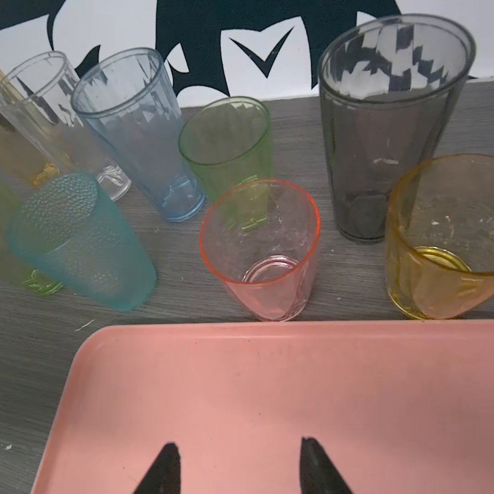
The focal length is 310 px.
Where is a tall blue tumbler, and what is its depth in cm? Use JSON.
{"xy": [119, 115], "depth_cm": 23.9}
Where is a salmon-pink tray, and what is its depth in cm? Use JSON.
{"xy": [448, 414], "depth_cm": 20.8}
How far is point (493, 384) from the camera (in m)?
0.21
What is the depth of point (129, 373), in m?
0.28
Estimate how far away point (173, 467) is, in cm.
8.0
